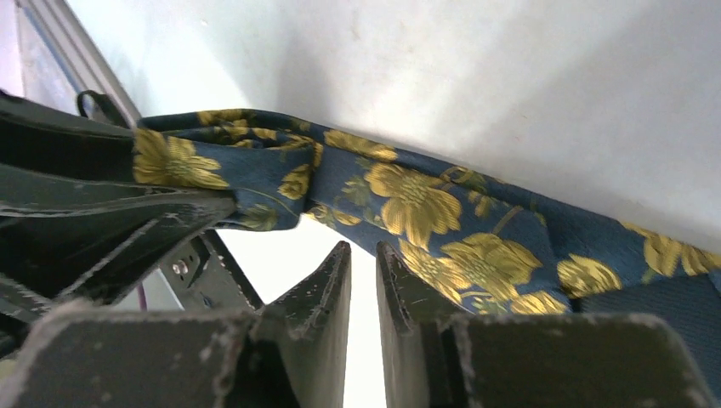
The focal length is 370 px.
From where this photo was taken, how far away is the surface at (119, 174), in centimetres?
About 16.6 cm

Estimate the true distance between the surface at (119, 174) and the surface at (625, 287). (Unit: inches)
About 8.2 in

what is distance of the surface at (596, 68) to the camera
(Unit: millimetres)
About 119 mm

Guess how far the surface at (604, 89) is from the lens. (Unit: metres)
About 0.119 m

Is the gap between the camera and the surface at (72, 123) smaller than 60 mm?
Nope

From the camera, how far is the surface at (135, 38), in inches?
About 11.5 in

